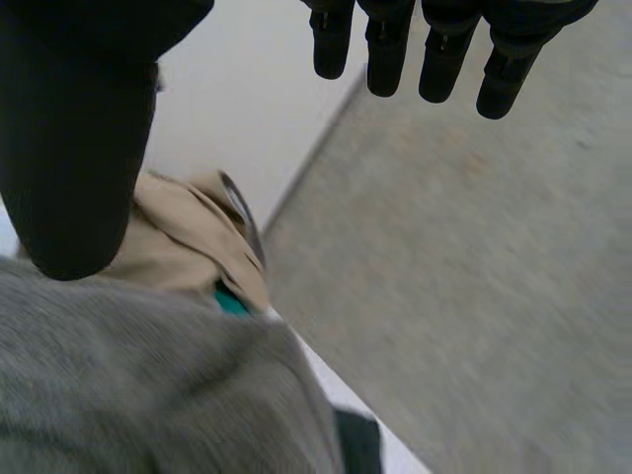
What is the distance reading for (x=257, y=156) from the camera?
750 millimetres

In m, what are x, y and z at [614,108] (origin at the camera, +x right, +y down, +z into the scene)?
(0.417, -0.173, 0.531)

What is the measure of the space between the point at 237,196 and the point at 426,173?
0.32m

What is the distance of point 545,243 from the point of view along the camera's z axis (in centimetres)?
53.1

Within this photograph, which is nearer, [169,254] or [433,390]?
[169,254]

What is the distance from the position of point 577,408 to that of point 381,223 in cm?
37.7

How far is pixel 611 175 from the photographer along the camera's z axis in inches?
20.05

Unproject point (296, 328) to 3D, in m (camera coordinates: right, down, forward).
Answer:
(-0.030, 0.178, 0.734)

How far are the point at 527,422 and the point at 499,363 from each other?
0.07 m

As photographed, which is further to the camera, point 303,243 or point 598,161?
point 303,243

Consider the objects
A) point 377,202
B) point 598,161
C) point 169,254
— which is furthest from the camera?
point 377,202

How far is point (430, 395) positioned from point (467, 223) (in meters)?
0.26

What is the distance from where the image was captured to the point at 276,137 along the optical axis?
2.476 feet

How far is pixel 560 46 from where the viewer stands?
600 mm

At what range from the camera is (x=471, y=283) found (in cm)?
57.2

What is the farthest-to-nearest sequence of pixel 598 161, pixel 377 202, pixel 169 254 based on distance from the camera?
pixel 377 202 > pixel 598 161 > pixel 169 254

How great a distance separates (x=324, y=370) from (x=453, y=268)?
268 mm

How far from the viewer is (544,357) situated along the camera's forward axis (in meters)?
0.49

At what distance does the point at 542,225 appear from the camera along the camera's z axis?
539mm

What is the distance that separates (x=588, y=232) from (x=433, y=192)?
227 mm

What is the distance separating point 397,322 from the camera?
0.62 meters

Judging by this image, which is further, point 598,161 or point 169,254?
point 598,161

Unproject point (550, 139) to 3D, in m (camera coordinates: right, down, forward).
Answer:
(0.350, -0.138, 0.567)
